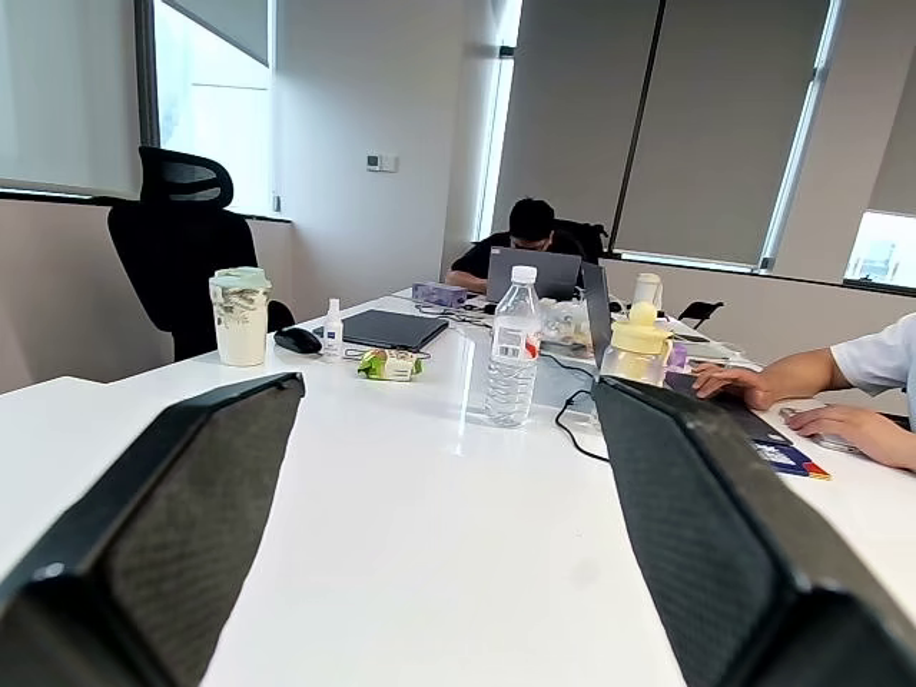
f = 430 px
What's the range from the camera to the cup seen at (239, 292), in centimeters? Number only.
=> 67.0
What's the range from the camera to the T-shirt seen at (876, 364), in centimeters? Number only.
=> 80.1
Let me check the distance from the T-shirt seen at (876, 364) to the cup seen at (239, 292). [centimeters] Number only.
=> 112.8
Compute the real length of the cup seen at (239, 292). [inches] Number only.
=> 6.2
